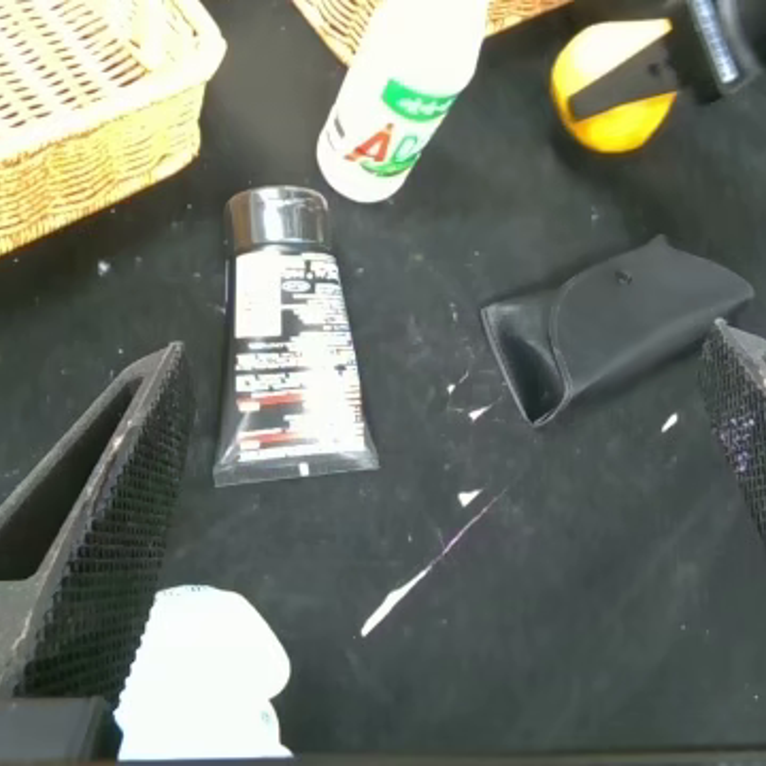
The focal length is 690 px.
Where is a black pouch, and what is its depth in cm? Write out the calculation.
Location: (586, 332)
Endpoints: (595, 267), (646, 369)
Apparent size = √((646 − 595)² + (369 − 267)²) = 114 px
Actual size ≈ 6.4 cm
Distance from the camera = focal length × actual size / apparent size = 690 × 6.4 / 114 = 38.7 cm
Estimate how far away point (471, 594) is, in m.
0.319
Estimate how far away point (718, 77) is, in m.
0.320
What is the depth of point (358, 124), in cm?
33.4
